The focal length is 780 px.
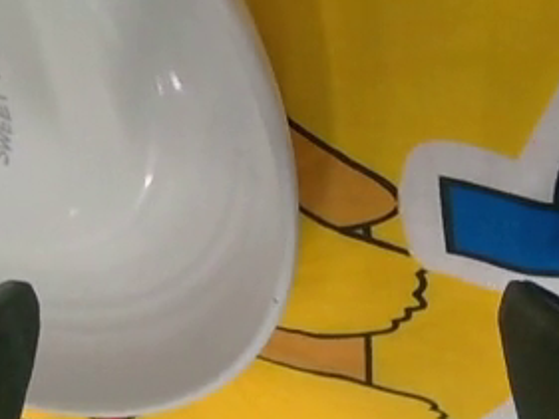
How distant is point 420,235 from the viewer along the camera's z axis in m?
0.168

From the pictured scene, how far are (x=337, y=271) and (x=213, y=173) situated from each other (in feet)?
0.127

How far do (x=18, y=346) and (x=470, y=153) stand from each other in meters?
0.091

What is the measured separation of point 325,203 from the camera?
16.7 cm

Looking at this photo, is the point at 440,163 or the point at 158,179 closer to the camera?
the point at 440,163

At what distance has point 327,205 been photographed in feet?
0.549

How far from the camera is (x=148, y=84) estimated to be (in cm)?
15.8

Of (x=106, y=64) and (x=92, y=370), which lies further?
(x=92, y=370)

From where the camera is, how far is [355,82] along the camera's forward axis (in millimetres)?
145

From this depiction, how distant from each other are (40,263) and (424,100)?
0.123 meters

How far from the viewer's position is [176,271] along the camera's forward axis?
0.192 m

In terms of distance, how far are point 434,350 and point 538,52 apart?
8.7 centimetres

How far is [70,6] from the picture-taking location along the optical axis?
0.500ft

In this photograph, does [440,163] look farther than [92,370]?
No

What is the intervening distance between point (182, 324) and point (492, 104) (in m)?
0.096

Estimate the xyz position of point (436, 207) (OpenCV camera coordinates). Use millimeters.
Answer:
(33, 0, 162)

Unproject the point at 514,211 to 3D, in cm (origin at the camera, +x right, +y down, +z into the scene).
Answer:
(4.7, 0.0, 15.6)

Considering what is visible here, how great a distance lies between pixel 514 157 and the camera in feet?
0.481

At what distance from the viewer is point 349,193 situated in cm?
16.4

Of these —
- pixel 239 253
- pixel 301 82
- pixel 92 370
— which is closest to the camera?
pixel 301 82

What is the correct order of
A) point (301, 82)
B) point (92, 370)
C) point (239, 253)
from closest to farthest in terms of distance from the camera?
point (301, 82) < point (239, 253) < point (92, 370)

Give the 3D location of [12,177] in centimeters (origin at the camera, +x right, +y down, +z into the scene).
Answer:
(-6.7, -0.8, 19.6)

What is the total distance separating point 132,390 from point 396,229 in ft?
0.285
